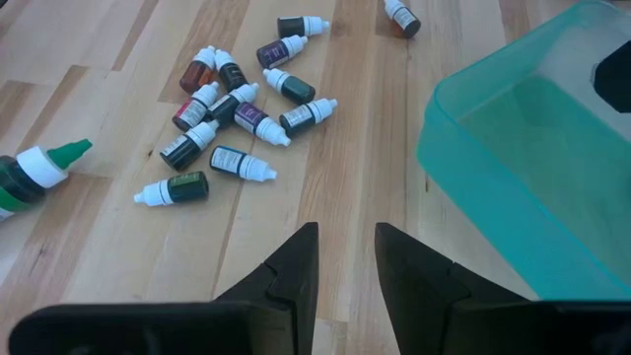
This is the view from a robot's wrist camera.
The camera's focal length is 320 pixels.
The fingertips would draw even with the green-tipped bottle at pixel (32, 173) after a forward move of 9.9 cm.
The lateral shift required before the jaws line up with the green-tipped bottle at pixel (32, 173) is 19.6 cm to the left.
